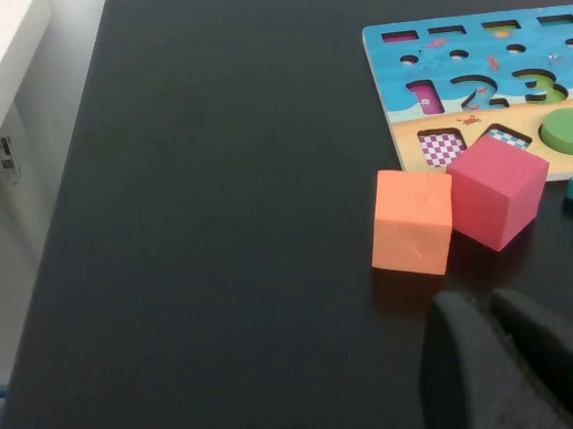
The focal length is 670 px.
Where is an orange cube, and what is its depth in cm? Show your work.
Pixel: (412, 221)
Endpoints: (410, 272), (415, 172)
Span in the image = sqrt((415 - 410)^2 + (272 - 172)^2) = 100 px
True span: about 5.2 cm
Distance from the camera = focal length * true span / span in the image = 670 * 5.2 / 100 = 34.8 cm
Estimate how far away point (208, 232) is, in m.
0.388
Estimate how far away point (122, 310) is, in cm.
35.1
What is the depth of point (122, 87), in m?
0.526
